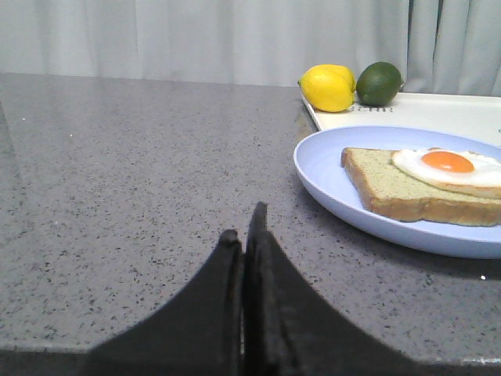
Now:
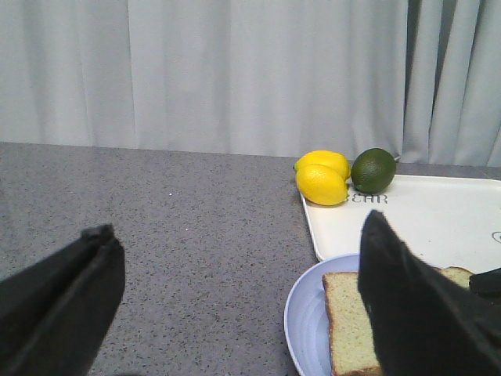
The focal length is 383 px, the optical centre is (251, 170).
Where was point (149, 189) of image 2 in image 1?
[154, 102]
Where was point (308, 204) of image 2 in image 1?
[314, 110]
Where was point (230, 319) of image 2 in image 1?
[239, 174]
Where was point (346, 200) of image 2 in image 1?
[352, 110]
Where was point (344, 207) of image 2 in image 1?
[350, 114]
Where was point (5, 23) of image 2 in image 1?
out of view
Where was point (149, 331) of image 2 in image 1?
[158, 179]
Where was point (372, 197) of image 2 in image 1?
[377, 109]
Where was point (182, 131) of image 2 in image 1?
[186, 60]
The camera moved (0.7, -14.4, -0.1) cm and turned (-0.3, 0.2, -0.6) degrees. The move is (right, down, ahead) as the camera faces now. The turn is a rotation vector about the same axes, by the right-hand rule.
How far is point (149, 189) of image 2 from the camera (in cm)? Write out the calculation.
Same point in image 1: (154, 102)
Lens distortion: small
With the camera's turn undone = (154, 102) rotated by (0.3, -0.2, 0.6) degrees = (153, 99)
Shift in y = 99 − 189 = -90 px
Pixels from centre = 99 − 170 = -71 px
Depth = (focal length × move down − pixels from centre × move ahead) / shift = (383 × (-14.4) − (-71) × (-0.1)) / (-90) = (-5515.2 − 7.1) / (-90) = -5522.3 / (-90) = 61.4 cm
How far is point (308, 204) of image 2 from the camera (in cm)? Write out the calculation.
Same point in image 1: (314, 110)
Lens distortion: small
With the camera's turn undone = (314, 110) rotated by (0.3, -0.2, 0.6) degrees = (313, 109)
Shift in y = 109 − 204 = -95 px
Pixels from centre = 109 − 170 = -61 px
Depth = (focal length × move down − pixels from centre × move ahead) / shift = (383 × (-14.4) − (-61) × (-0.1)) / (-95) = (-5515.2 − 6.1) / (-95) = -5521.3 / (-95) = 58.1 cm
